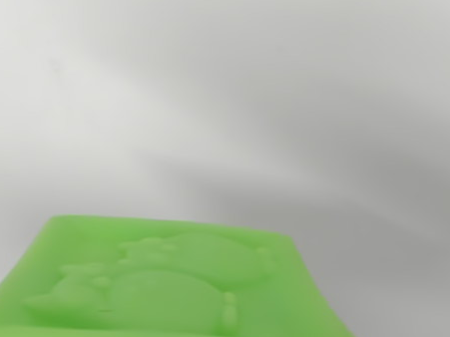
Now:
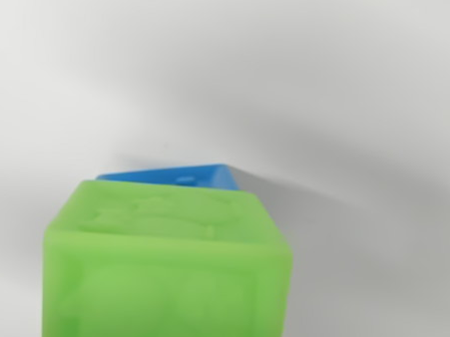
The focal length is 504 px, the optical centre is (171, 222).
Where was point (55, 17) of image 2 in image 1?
out of view
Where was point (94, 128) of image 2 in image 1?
out of view
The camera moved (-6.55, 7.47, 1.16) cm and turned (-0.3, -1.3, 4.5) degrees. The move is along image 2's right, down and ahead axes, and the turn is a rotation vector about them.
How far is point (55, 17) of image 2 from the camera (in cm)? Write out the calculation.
In image 1: out of view, so can't triangulate
Depth ≈ 19.1 cm
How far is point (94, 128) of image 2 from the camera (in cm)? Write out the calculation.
In image 1: out of view, so can't triangulate
Depth ≈ 20.3 cm
